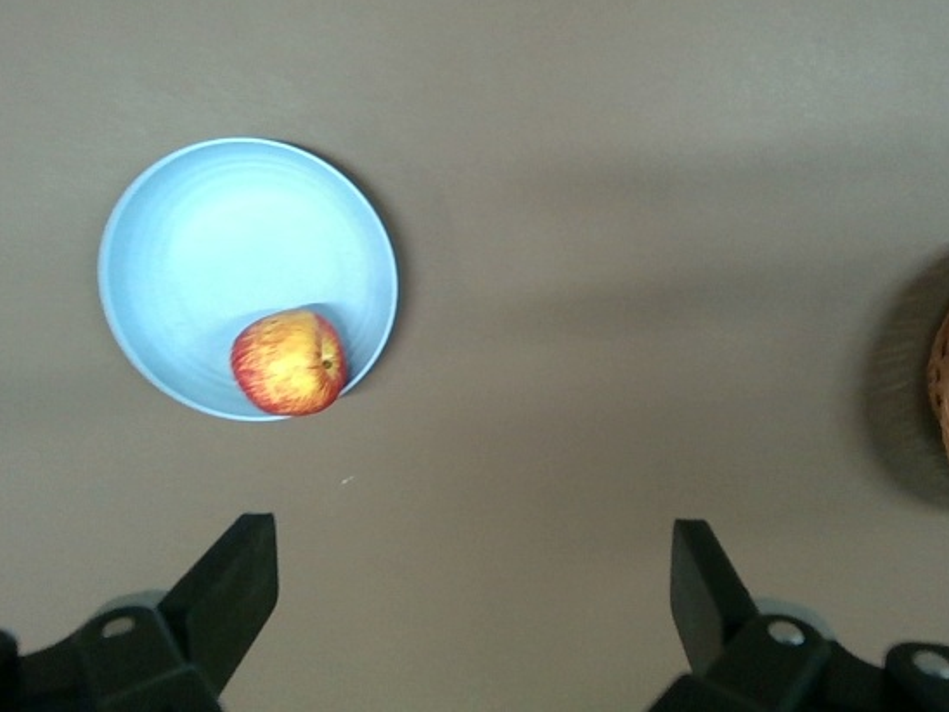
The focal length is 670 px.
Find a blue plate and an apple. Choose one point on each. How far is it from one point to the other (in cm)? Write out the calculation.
Blue plate: at (238, 231), depth ≈ 47.3 cm
Apple: at (288, 356), depth ≈ 44.0 cm
Difference across the image ≈ 9.8 cm
Depth difference = 47.3 - 44.0 = 3.3 cm
Distance = sqrt(difference across the image^2 + depth difference^2) = sqrt(9.8^2 + 3.3^2) = 10.3 cm
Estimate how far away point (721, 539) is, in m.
0.572
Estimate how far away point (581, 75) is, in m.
0.480
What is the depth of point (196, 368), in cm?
48.4
